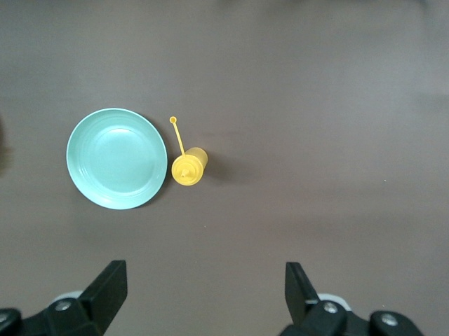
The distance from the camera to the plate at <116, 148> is 0.54 m.
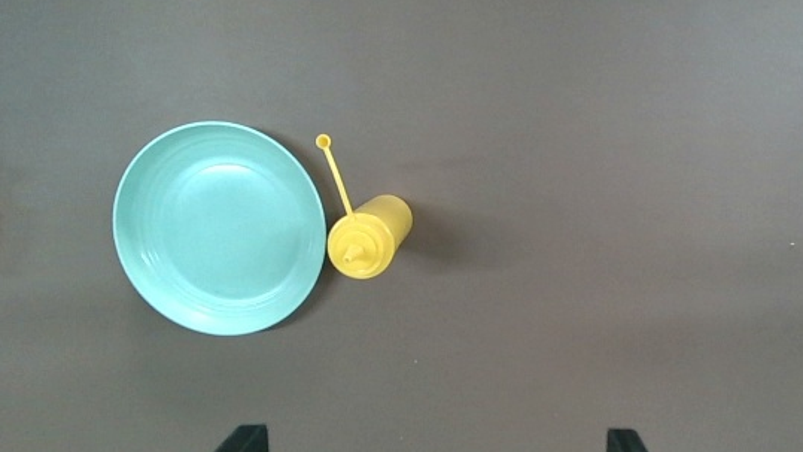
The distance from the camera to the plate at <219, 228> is 0.55 m.
